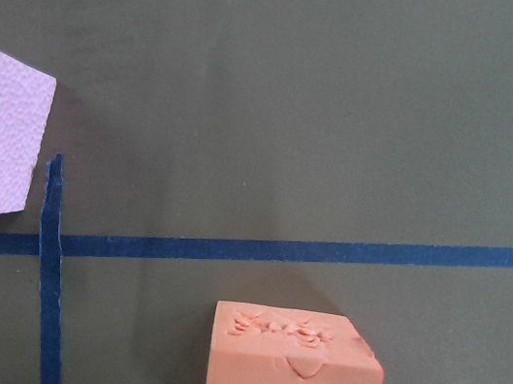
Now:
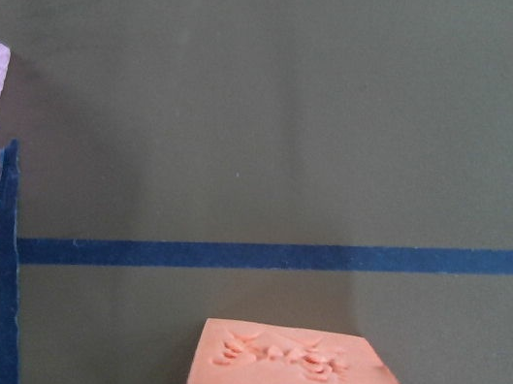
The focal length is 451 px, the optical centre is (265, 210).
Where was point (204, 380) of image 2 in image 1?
[222, 346]
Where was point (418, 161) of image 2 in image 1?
[391, 173]
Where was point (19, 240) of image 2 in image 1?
[63, 236]
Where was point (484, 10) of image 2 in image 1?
[447, 50]
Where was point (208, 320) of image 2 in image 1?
[219, 302]
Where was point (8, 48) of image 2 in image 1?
[55, 79]
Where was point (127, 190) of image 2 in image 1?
[153, 196]
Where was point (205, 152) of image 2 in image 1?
[217, 165]
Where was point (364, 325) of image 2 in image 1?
[345, 307]
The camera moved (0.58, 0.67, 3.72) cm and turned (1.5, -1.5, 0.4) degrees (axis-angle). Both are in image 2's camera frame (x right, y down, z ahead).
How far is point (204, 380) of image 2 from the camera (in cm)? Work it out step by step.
Match in image 1: (222, 346)
Lens distortion: small
With the camera's turn undone = (222, 346) rotated by (-1.5, 1.5, -0.4) degrees = (235, 359)
Shift in x = 235 − 204 = 31 px
Pixels from centre = 235 − 265 = -30 px
Depth = (focal length × move right − pixels from centre × move ahead) ÷ shift = (451 × 0.58 − (-30) × 3.72) ÷ 31 = (261.58 − (-111.6)) ÷ 31 = 373.18 ÷ 31 = 12.0 cm
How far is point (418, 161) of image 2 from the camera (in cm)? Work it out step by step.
Match in image 1: (391, 173)
Lens distortion: small
With the camera's turn undone = (391, 173) rotated by (-1.5, 1.5, -0.4) degrees = (403, 184)
Shift in y = 184 − 161 = 23 px
Pixels from centre = 184 − 210 = -26 px
Depth = (focal length × move down − pixels from centre × move ahead) ÷ shift = (451 × 0.67 − (-26) × 3.72) ÷ 23 = (302.17 − (-96.72)) ÷ 23 = 398.89 ÷ 23 = 17.3 cm
